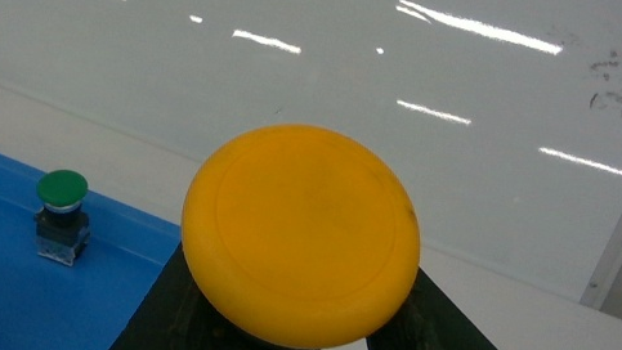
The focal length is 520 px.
Q1. Suppose the lens is sharp at the distance of the green button at (62, 189). Is the yellow button at (299, 229) blurry from being in front of the focus or behind the focus?
A1. In front of the focus.

Q2. Suppose the image is cut in two down the middle and only the right piece is saved. Is the green button at (62, 189) in the saved piece?
A2. No.

Q3. To reach the green button at (62, 189) from the image centre, should the gripper move away from or towards the image's right edge?
A3. Away from.

